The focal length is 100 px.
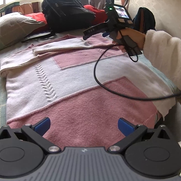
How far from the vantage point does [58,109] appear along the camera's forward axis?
0.577ft

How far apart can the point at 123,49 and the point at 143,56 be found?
216 millimetres

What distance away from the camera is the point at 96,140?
0.150 metres

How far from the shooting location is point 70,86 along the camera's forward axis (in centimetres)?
22.1

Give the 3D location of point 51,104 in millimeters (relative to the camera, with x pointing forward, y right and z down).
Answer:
(182, -72, 25)

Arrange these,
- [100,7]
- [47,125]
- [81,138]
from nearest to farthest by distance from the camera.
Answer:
1. [47,125]
2. [81,138]
3. [100,7]

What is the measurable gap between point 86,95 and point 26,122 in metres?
0.126

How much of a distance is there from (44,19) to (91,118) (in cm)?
84.6

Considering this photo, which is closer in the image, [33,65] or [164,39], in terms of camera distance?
[164,39]

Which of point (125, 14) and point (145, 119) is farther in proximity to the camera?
point (125, 14)

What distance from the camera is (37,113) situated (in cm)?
16.3

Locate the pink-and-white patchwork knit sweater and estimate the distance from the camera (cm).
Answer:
(80, 78), 24.6 cm

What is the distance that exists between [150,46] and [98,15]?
2.836 ft

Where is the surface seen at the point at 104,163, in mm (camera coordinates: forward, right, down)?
(46, 8, 40)

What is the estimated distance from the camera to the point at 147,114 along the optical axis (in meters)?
0.203

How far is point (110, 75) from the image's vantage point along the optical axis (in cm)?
26.8

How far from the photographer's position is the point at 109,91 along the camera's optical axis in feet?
0.741

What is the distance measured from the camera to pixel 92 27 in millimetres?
290
